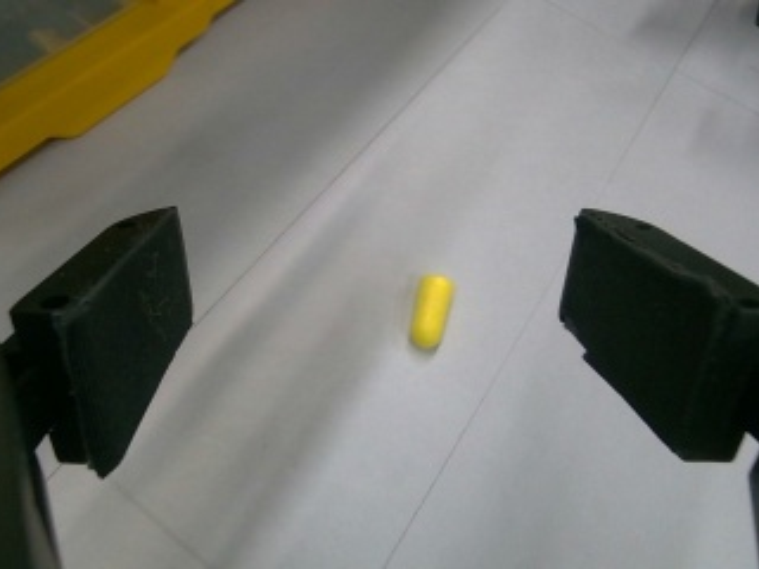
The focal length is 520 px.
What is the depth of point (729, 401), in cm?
7.4
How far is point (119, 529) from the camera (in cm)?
14.1
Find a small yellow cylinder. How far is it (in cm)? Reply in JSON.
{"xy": [435, 299], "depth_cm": 17.3}
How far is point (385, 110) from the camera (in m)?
0.225
